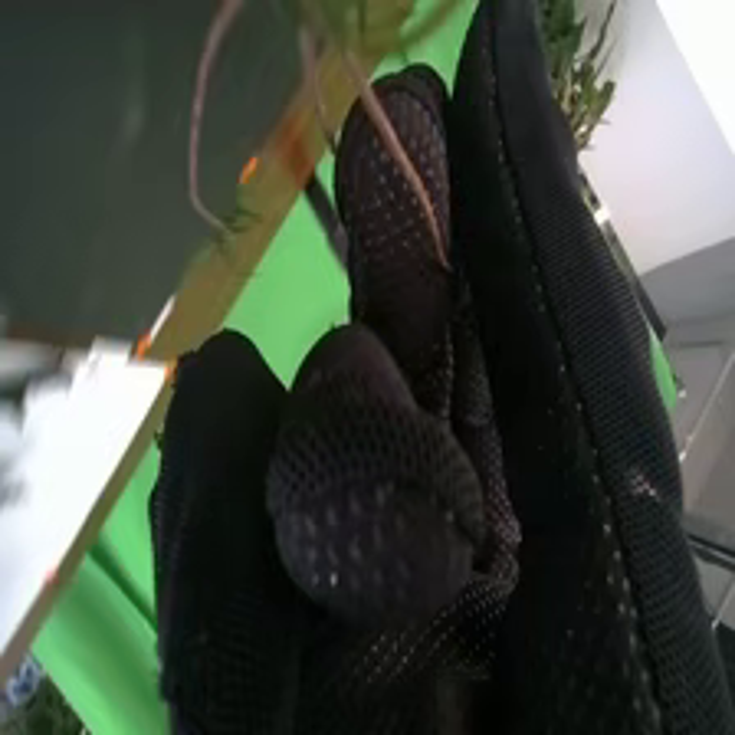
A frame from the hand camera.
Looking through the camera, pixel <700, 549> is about 2533 millimeters away.
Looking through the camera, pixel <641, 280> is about 3670 millimeters away.
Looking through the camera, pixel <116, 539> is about 1277 millimeters away.
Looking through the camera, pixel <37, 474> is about 269 millimeters away.
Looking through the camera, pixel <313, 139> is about 401 millimeters away.
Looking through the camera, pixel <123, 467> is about 401 millimeters away.
